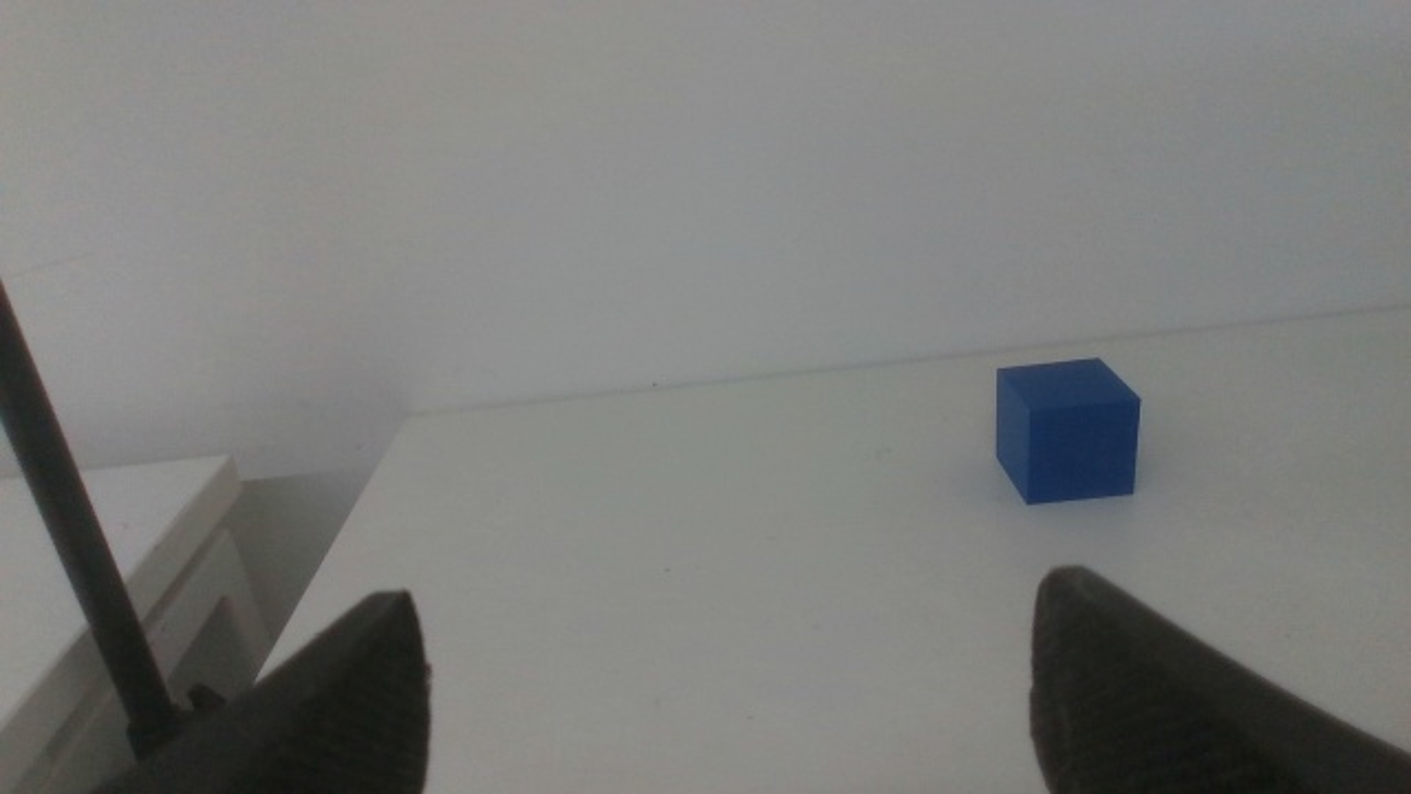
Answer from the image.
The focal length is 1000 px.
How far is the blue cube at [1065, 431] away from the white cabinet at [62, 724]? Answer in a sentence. From the blue cube at [1065, 431] to the white cabinet at [62, 724] it is 0.455 metres.
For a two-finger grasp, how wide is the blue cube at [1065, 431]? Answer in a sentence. The breadth of the blue cube at [1065, 431] is about 0.065 metres.
